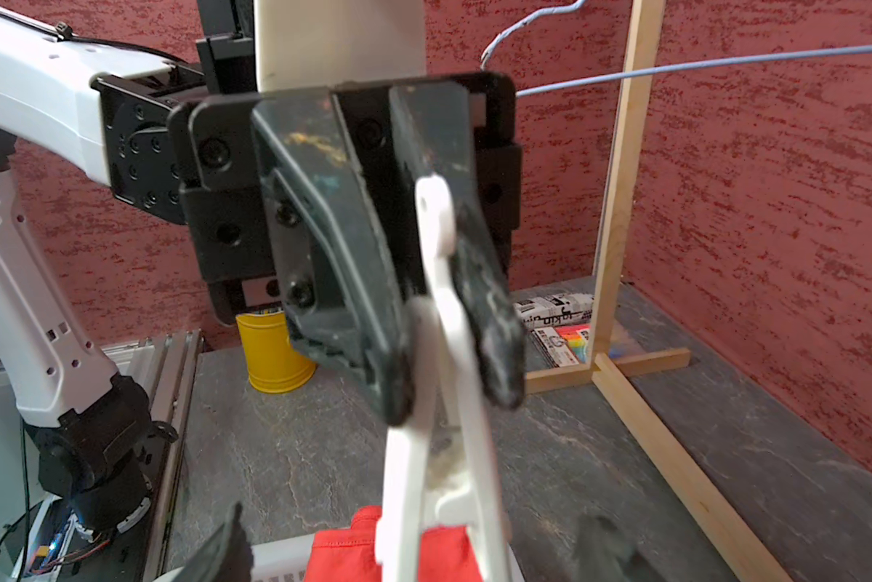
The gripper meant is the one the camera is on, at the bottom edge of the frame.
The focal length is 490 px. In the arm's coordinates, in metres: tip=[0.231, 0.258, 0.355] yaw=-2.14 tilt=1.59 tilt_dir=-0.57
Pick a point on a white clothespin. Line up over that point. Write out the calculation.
White clothespin: at (440, 329)
Going straight down, the gripper lands at: (410, 552)
Gap right in the picture ≈ 0.006 m
Gap up in the picture ≈ 0.006 m
Picture right, in the arm's axes = (cos(yaw), sin(yaw)) = (cos(-2.14), sin(-2.14)) = (-0.539, -0.842)
Picture up, in the arm's axes = (-sin(yaw), cos(yaw)) = (0.842, -0.539)
Move = gap right * picture right + gap up * picture up = 0.006 * (-0.539, -0.842) + 0.006 * (0.842, -0.539) = (0.002, -0.008) m
Target = tip + move = (0.231, 0.258) + (0.002, -0.008) = (0.233, 0.250) m
Length of the move = sqrt(0.002^2 + (-0.008)^2) = 0.008 m
Lined up already (within 0.02 m)? 0.008 < 0.02, so yes
